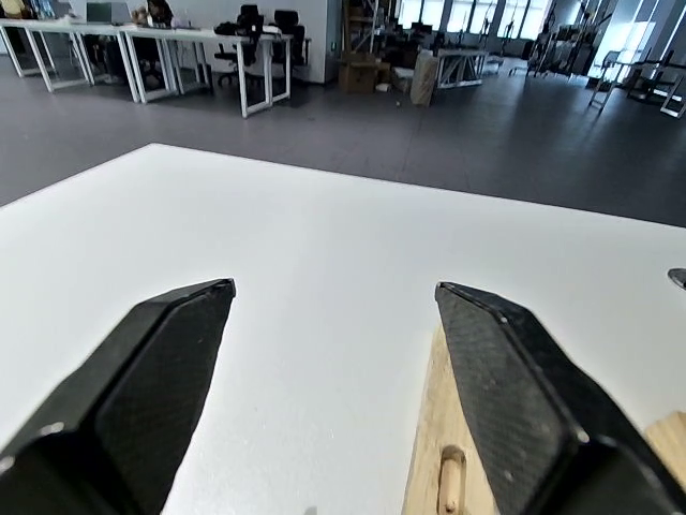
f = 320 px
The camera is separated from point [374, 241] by 324 millimeters.
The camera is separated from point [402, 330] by 231 millimeters.
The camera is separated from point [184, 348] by 71 millimeters.
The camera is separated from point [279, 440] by 169 millimeters.
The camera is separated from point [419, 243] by 327 millimeters.
